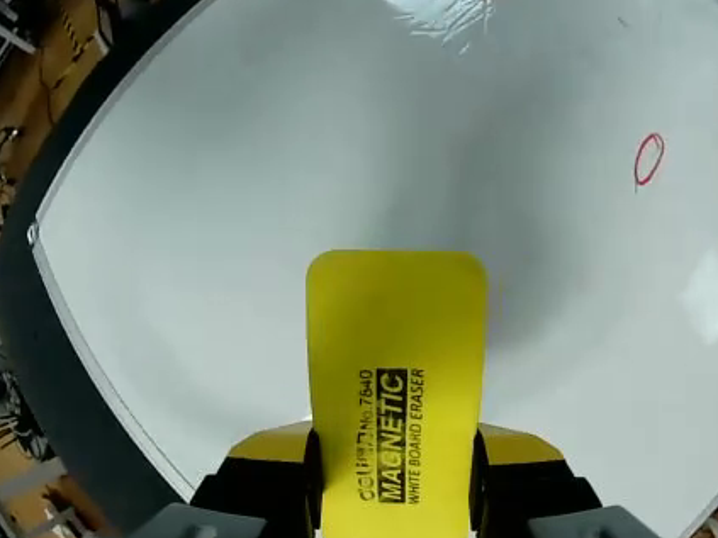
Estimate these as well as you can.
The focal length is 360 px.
Range to the eraser at [396, 350]?
8.7 centimeters.
Range to the spot at pixel [430, 175]?
17.3 centimeters.
Range to the spot at pixel [601, 209]?
15.8 centimeters.
Range to the spot at pixel [172, 313]?
19.2 centimeters.
